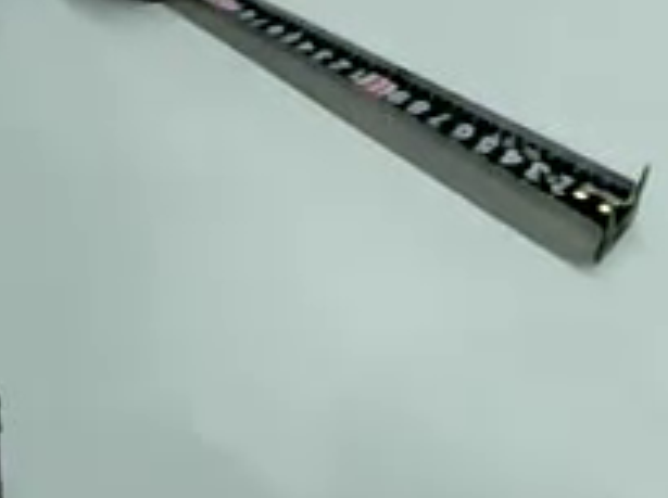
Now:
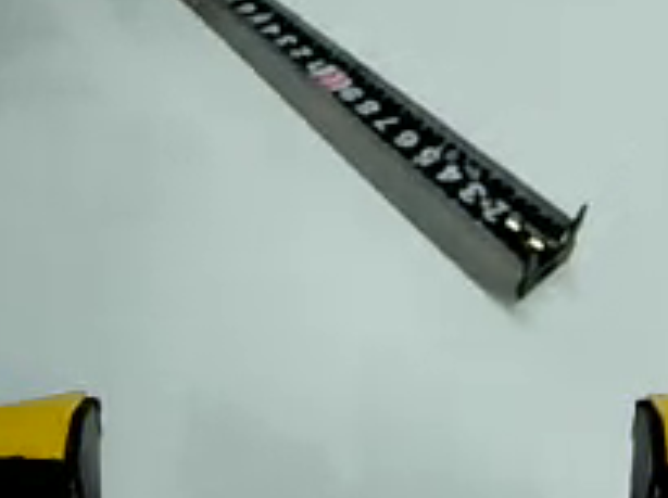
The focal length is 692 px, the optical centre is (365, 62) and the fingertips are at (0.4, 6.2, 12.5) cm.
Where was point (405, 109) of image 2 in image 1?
[455, 104]
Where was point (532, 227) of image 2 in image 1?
[602, 194]
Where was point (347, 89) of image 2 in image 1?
[393, 93]
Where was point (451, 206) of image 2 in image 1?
[519, 186]
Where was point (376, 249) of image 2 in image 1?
[439, 234]
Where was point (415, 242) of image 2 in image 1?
[483, 223]
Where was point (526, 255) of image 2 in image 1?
[602, 220]
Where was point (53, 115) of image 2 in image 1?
[93, 145]
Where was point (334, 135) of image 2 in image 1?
[385, 136]
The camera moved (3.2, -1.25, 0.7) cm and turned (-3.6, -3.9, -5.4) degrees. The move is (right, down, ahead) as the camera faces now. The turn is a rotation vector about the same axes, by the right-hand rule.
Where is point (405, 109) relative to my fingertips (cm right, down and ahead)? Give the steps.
Match in image 1: (455, 104)
Lens distortion: small
With the camera's turn undone = (455, 104) rotated by (3.6, 3.9, 5.4) degrees = (501, 71)
Disparity in x = 501 − 405 = 96 px
Pixels from centre = 501 − 365 = 136 px
Depth = (focal length × move right − pixels from centre × move ahead) ÷ disparity = (692 × 3.2 − 136 × 0.7) ÷ 96 = (2214.4 − 95.2) ÷ 96 = 2119.2 ÷ 96 = 22.1 cm
Right of the camera = (x − centre x) × depth ÷ focal length = (405 − 365) × 22.1 ÷ 692 = 1.3 cm
Down from the camera = (y − centre y) × depth ÷ focal length = (109 − 62) × 22.1 ÷ 692 = 1.5 cm
From the fingertips = (right, down, depth) − fingertips = (1.3, 1.5, 22.1) − (0.4, 6.2, 12.5) = (0.9, -4.7, 9.6) cm
Between the fingers? no
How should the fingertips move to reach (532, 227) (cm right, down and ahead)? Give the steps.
Match in image 1: (602, 194)
Lens distortion: noticeable, but triangulation still works here
With the camera's turn undone = (602, 194) rotated by (3.6, 3.9, 5.4) degrees = (641, 176)
Disparity in x = 641 − 532 = 109 px
Pixels from centre = 641 − 365 = 276 px
Depth = (focal length × move right − pixels from centre × move ahead) ÷ disparity = (692 × 3.2 − 276 × 0.7) ÷ 109 = (2214.4 − 193.2) ÷ 109 = 2021.2 ÷ 109 = 18.5 cm
Right of the camera ≈ 4.6 cm
Down from the camera ≈ 4.6 cm
From the fingertips = (right, down, depth) − fingertips = (4.6, 4.6, 18.5) − (0.4, 6.2, 12.5) = (4.2, -1.6, 6.0) cm
Between the fingers? no
